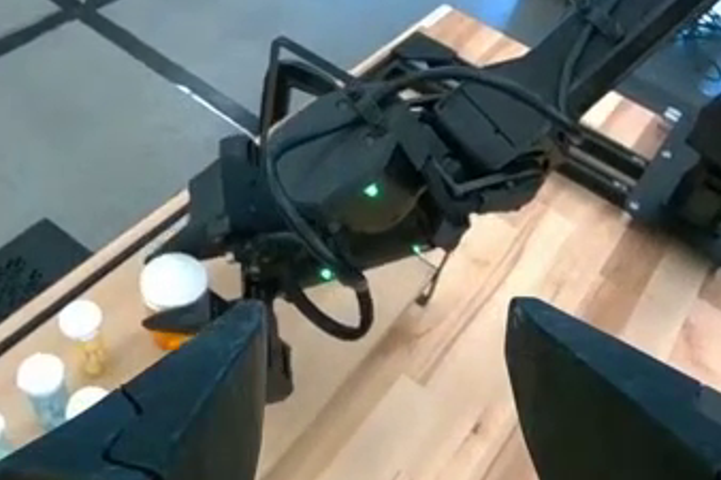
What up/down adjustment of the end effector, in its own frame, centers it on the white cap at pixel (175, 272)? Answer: Down: 14.3 centimetres.
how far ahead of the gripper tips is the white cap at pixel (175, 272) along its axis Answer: Approx. 32.9 centimetres.
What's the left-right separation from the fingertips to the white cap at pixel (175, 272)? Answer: Left: 11.0 centimetres.
